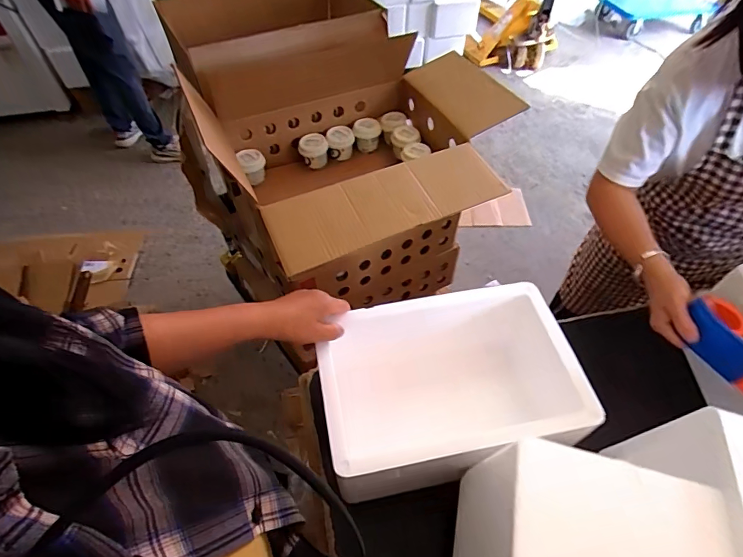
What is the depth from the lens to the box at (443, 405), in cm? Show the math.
Edges: (324, 413), (576, 355)
Physical span across the view: about 37.2 cm
Span in the image = sqrt((576 - 324)^2 + (413 - 355)^2) = 259 px
Focal length: about 430 px
Distance = focal length * physical span / span in the image = 430 * 37.2 / 259 = 61.8 cm
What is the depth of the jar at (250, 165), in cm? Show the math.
Edges: (253, 148), (253, 186)
Physical span across the view: about 8.7 cm
Span in the image = 186 - 148 = 38 px
Distance = focal length * physical span / span in the image = 430 * 8.7 / 38 = 98.4 cm
